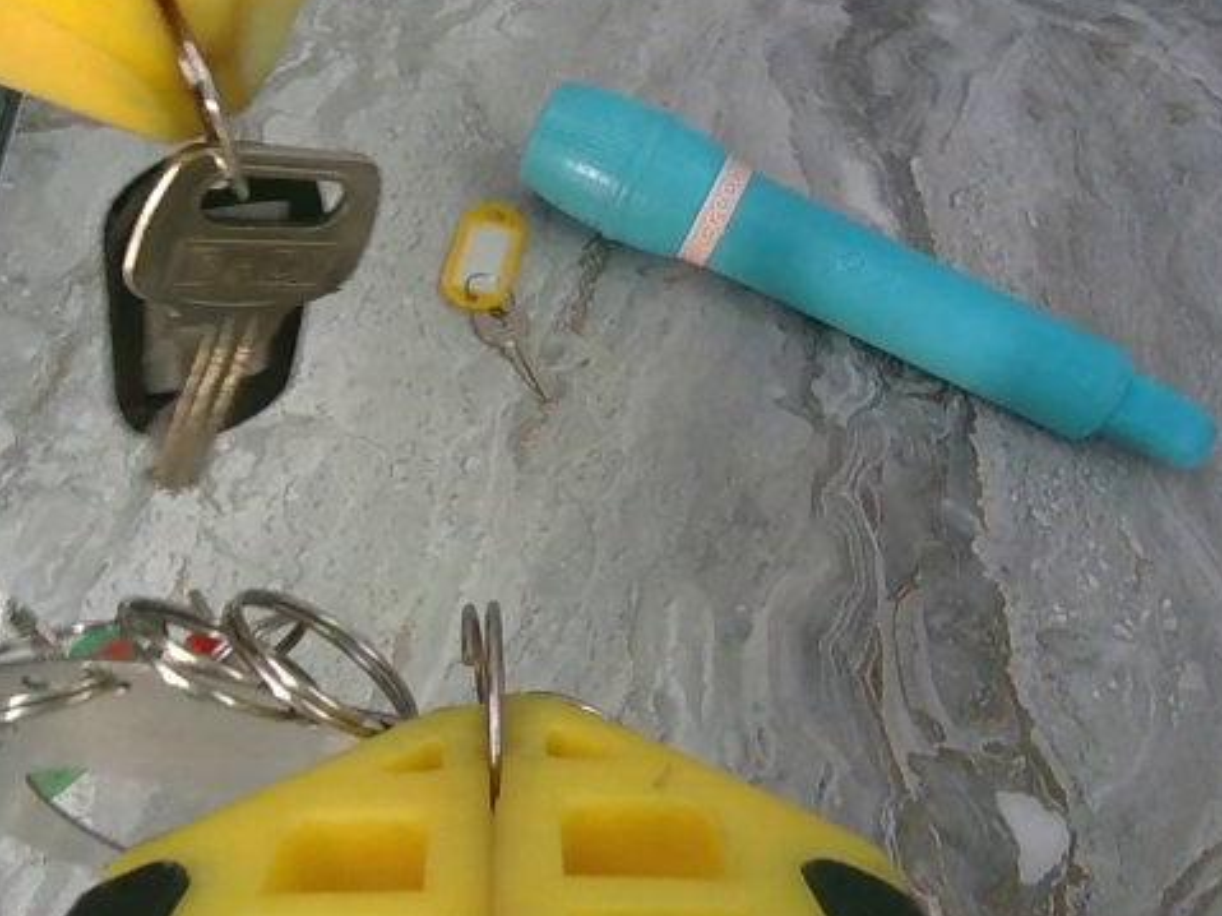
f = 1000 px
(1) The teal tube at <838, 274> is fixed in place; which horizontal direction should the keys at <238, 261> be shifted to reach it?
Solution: Right
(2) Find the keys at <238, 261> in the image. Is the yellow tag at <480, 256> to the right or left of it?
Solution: Right
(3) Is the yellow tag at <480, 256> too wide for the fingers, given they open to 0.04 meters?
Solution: No
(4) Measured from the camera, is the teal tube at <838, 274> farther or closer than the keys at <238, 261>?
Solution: Farther
